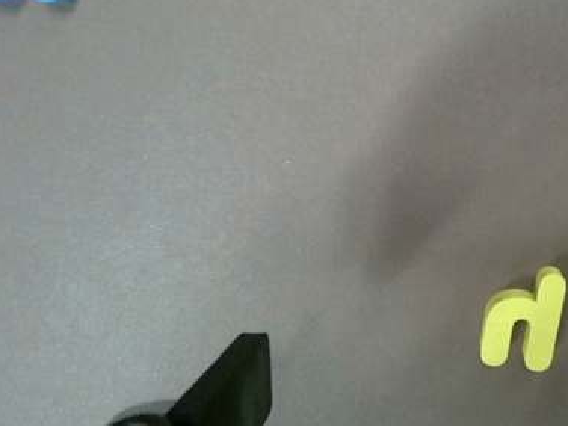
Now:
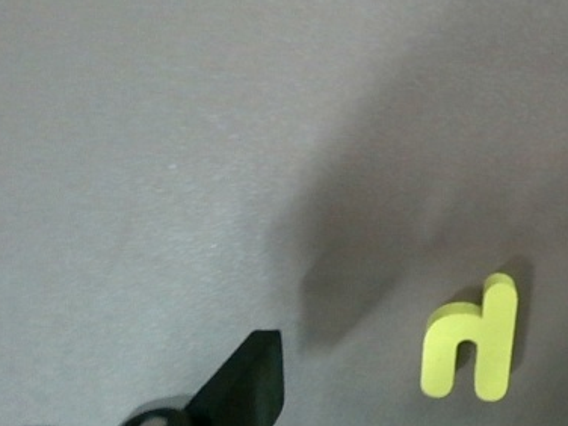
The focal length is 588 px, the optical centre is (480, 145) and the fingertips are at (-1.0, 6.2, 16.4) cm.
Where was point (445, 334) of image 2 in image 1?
[503, 314]
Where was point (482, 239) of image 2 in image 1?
[539, 237]
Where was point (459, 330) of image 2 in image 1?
[516, 311]
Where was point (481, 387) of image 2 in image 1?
[530, 359]
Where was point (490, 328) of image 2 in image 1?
[541, 311]
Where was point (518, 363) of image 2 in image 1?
[563, 340]
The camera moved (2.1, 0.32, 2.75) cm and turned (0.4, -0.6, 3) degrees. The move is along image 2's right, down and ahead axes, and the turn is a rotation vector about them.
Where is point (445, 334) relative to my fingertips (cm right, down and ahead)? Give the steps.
Same point in image 1: (503, 314)
Lens distortion: small
With the camera's turn undone = (503, 314) rotated by (-0.4, 0.6, -3) degrees = (518, 317)
Disparity in x = 518 - 445 = 73 px
Pixels from centre = 518 - 480 = 38 px
Depth = (focal length * move right - pixels from centre * move ahead) / disparity = (588 * 2.1 - 38 * 2.75) / 73 = (1234.8 - 104.5) / 73 = 1130.3 / 73 = 15.5 cm
Right of the camera = (x - centre x) * depth / focal length = (445 - 480) * 15.5 / 588 = -0.9 cm
Down from the camera = (y - centre y) * depth / focal length = (334 - 145) * 15.5 / 588 = 5.0 cm
Offset = (right, down, depth) - fingertips = (-0.9, 5.0, 15.5) - (-1.0, 6.2, 16.4) = (0.1, -1.2, -0.9) cm
Between the fingers? maybe
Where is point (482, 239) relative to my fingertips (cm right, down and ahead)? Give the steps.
Same point in image 1: (539, 237)
Lens distortion: small
With the camera's turn undone = (539, 237) rotated by (-0.4, 0.6, -3) degrees = (550, 238)
Disparity in x = 550 - 482 = 68 px
Pixels from centre = 550 - 480 = 70 px
Depth = (focal length * move right - pixels from centre * move ahead) / disparity = (588 * 2.1 - 70 * 2.75) / 68 = (1234.8 - 192.5) / 68 = 1042.3 / 68 = 15.3 cm
Right of the camera = (x - centre x) * depth / focal length = (482 - 480) * 15.3 / 588 = 0.1 cm
Down from the camera = (y - centre y) * depth / focal length = (239 - 145) * 15.3 / 588 = 2.4 cm
Offset = (right, down, depth) - fingertips = (0.1, 2.4, 15.3) - (-1.0, 6.2, 16.4) = (1.1, -3.8, -1.1) cm
Between the fingers? no
